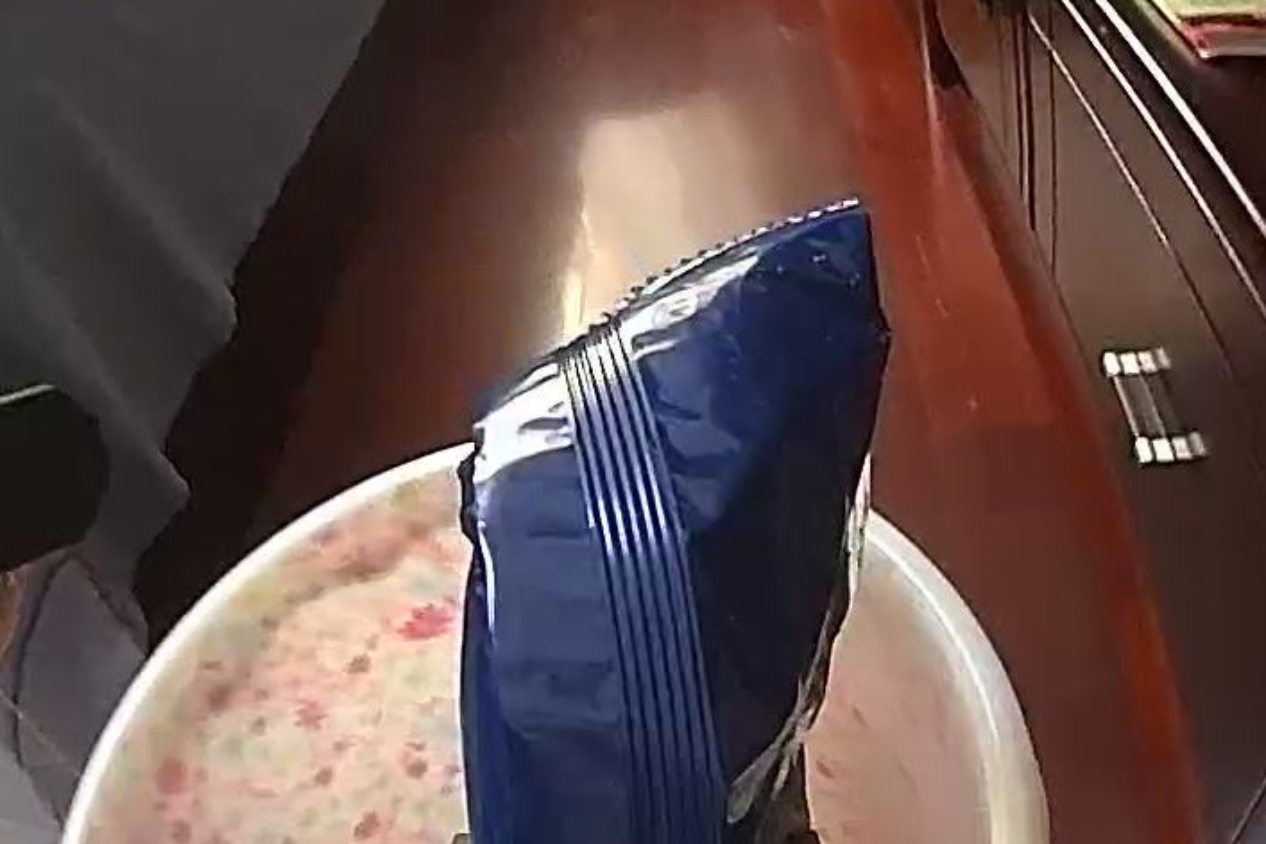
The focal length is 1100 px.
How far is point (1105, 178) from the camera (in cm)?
55.2
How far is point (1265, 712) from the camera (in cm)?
42.1
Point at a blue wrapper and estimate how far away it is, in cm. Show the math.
Position in the image: (668, 481)
Opposite edges: (464, 683), (805, 727)
Size in the image = √((805 - 464)² + (727 - 683)²) = 344 px
Actual size ≈ 3.7 cm
Distance from the camera = focal length × actual size / size in the image = 1100 × 3.7 / 344 = 11.8 cm
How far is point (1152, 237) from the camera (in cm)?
48.6
